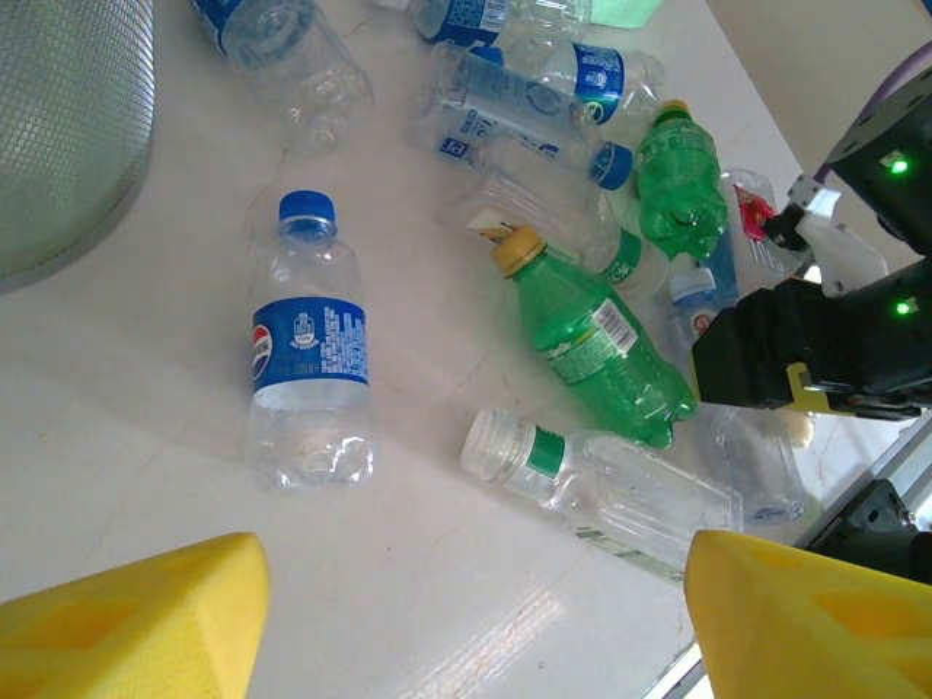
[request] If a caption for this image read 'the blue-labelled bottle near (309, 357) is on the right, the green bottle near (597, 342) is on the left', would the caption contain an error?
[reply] yes
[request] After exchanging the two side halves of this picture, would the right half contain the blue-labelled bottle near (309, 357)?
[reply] yes
